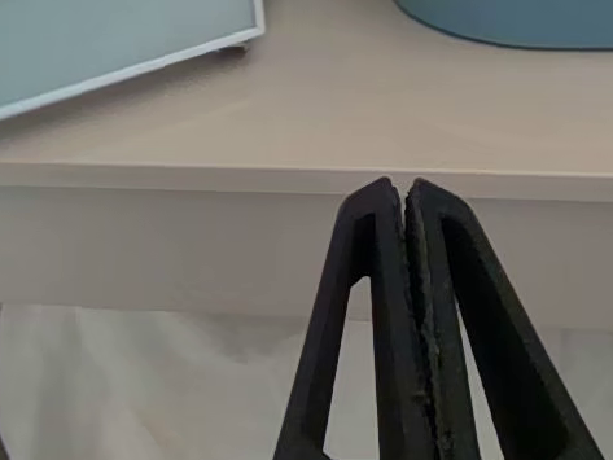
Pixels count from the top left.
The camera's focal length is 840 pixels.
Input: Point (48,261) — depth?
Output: Around 45.4 cm.
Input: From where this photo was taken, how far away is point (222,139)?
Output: Around 41.5 cm.
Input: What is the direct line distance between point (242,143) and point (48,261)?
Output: Around 13.0 cm.
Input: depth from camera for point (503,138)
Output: Around 40.0 cm.
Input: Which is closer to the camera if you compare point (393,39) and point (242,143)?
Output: Point (242,143).
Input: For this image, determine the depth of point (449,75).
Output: Around 45.4 cm.
